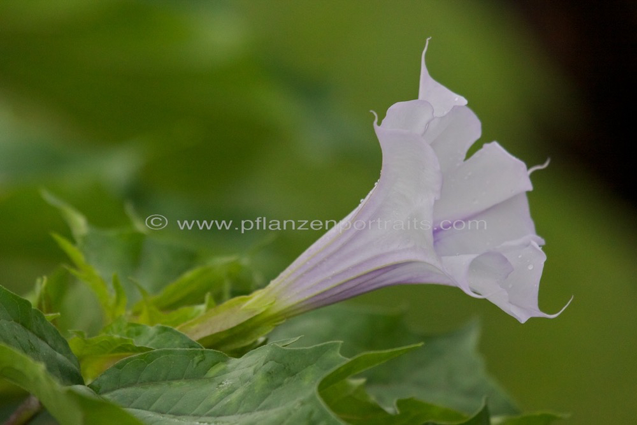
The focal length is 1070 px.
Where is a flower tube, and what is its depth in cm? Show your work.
Position in the image: (414, 227)
Edges: (194, 338), (532, 169)
Size in pixels = sqrt((532 - 194)^2 + (338 - 169)^2) = 378 px
Physical size: about 8.4 cm
Depth = focal length * physical size / size in pixels = 1070 * 8.4 / 378 = 23.8 cm
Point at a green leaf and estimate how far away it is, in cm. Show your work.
Position in the image: (413, 369)
Edges: (295, 318), (516, 410)
Size in pixels = sqrt((516 - 295)^2 + (410 - 318)^2) = 239 px
Physical size: about 6.6 cm
Depth = focal length * physical size / size in pixels = 1070 * 6.6 / 239 = 29.5 cm
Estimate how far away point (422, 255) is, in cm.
22.7
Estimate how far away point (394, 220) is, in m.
0.231
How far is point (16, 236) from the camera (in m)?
0.342
